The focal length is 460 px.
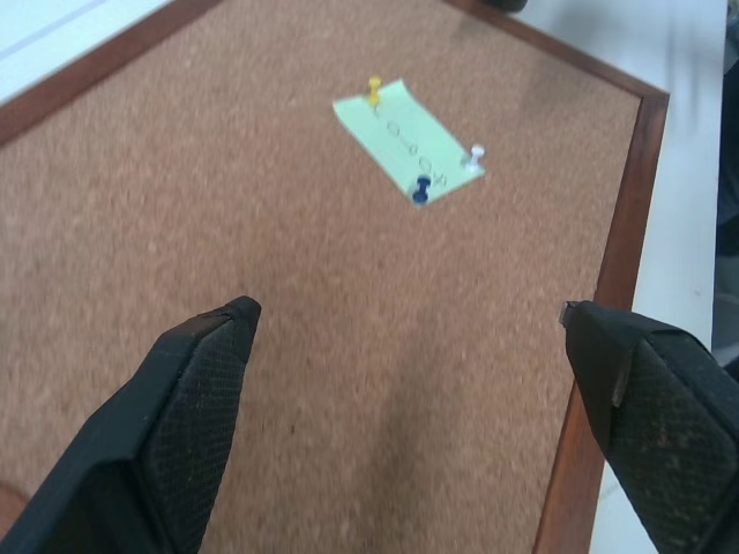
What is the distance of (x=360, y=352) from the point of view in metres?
0.18

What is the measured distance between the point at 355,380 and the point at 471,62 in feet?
0.77

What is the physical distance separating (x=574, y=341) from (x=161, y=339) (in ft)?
0.27

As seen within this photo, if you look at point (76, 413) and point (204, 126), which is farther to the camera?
point (204, 126)

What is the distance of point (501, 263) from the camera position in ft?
0.72

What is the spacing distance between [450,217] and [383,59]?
0.13 m

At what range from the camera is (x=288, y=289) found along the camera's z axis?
0.19 metres

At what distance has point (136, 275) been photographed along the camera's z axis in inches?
7.10

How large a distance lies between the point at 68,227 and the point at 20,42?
147mm

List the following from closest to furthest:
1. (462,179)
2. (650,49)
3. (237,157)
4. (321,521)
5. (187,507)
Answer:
(187,507) → (321,521) → (237,157) → (462,179) → (650,49)

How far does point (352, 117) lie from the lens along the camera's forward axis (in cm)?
25.1

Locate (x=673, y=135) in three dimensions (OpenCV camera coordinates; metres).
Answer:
(0.226, -0.107, 0.330)

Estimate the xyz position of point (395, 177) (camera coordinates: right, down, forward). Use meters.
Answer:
(0.014, -0.053, 0.234)

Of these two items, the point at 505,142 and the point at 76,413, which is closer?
the point at 76,413

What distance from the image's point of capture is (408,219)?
222mm

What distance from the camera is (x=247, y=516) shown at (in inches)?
5.76

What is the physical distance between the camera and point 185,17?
27.3cm

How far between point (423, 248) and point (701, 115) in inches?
11.74

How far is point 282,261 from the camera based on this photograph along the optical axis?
197 millimetres

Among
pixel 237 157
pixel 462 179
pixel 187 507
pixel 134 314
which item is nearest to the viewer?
pixel 187 507

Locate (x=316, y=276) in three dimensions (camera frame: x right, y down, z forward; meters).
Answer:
(-0.022, -0.002, 0.196)

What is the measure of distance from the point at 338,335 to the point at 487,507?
84 mm

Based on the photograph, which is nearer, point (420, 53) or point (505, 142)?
point (505, 142)
